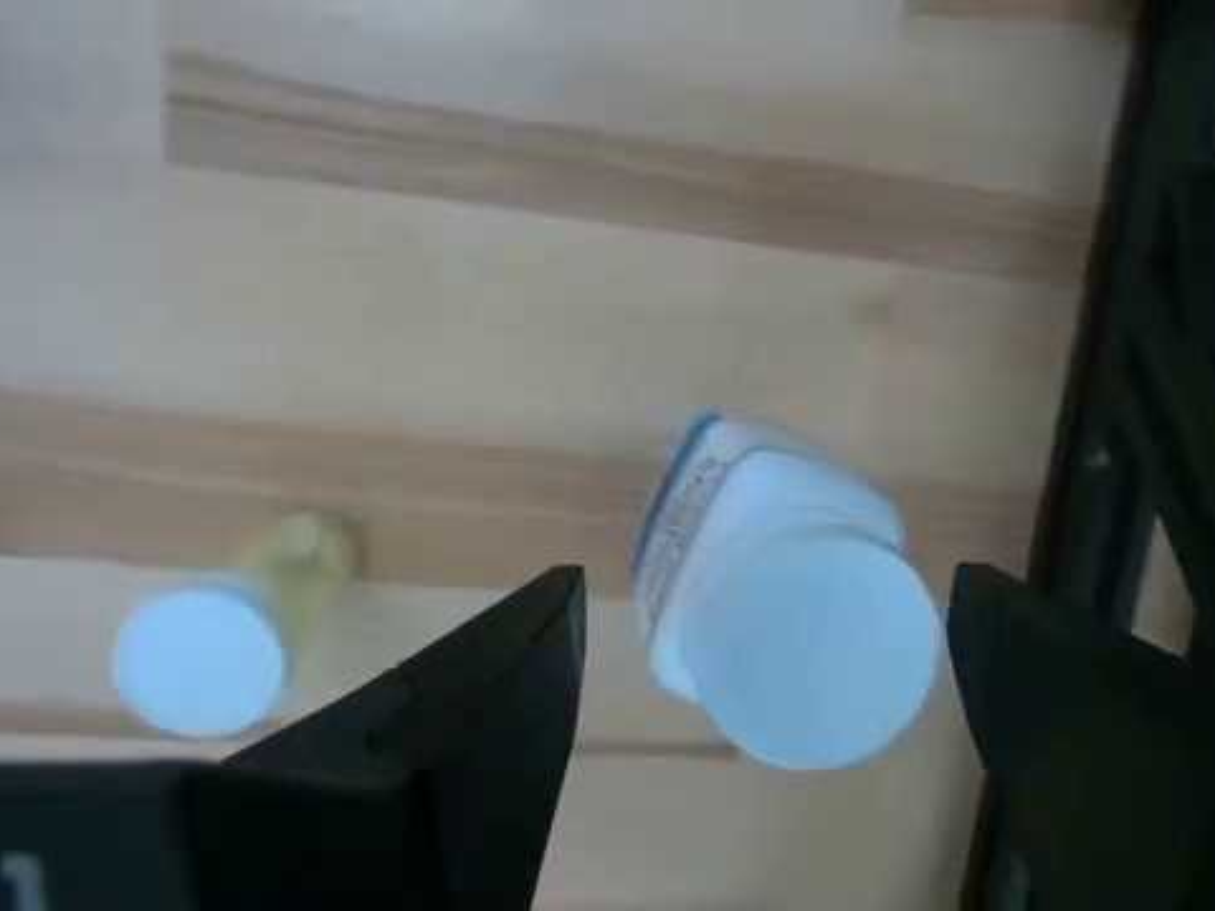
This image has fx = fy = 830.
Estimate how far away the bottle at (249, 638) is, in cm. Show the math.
Real span ≈ 2.5 cm
Opposite edges: (212, 575), (282, 693)
Span in pixels = √((282 − 212)² + (693 − 575)²) = 137 px
Distance from the camera = focal length × real span / span in pixels = 830 × 2.5 / 137 = 15.1 cm
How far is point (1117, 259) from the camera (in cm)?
20.6
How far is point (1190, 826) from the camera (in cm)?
6.1
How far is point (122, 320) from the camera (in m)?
0.191
